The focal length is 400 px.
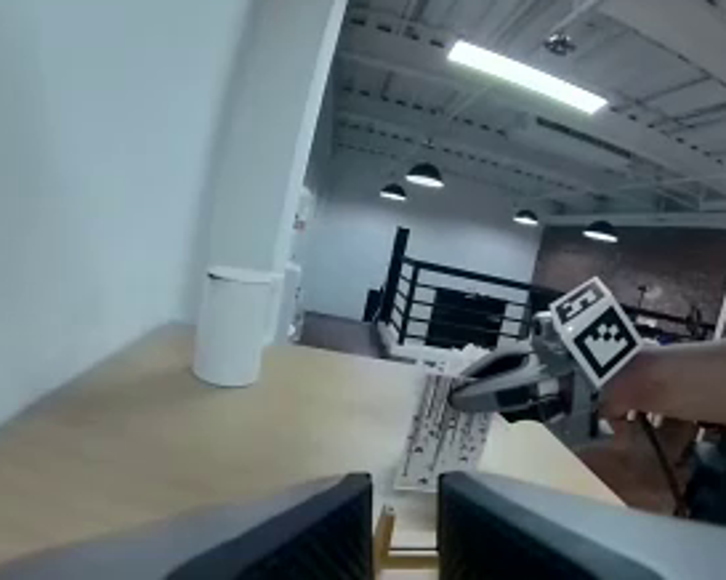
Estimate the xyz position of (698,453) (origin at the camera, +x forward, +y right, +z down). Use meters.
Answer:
(0.974, 1.025, 0.523)

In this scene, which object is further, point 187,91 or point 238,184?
point 238,184

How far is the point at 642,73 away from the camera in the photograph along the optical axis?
2.578 m

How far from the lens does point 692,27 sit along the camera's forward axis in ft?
5.358

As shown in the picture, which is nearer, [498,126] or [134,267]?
[134,267]

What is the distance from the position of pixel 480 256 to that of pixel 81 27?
15.014 feet

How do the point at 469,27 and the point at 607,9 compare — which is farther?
the point at 469,27

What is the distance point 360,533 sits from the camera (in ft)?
0.326

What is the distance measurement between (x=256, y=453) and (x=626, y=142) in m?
4.464

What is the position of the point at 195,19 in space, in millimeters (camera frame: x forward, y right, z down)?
(826, -415, -648)

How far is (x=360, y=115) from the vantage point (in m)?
4.378

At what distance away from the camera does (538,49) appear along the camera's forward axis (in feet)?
9.216

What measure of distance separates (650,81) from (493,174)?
6.891 ft

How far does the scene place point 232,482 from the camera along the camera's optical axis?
1.683ft

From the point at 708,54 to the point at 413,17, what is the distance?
7.202 feet

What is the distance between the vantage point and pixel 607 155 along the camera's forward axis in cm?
394.3

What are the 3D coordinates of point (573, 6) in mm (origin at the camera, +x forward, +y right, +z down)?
(2146, 1401, -1911)

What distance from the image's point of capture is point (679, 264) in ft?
13.194

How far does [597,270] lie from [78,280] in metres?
4.934

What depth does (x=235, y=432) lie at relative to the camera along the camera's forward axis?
2.104 ft

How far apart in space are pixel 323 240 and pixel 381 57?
2133mm

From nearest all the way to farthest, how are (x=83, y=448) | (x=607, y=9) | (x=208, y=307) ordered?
(x=83, y=448) < (x=208, y=307) < (x=607, y=9)

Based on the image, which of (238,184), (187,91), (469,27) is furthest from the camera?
(469,27)
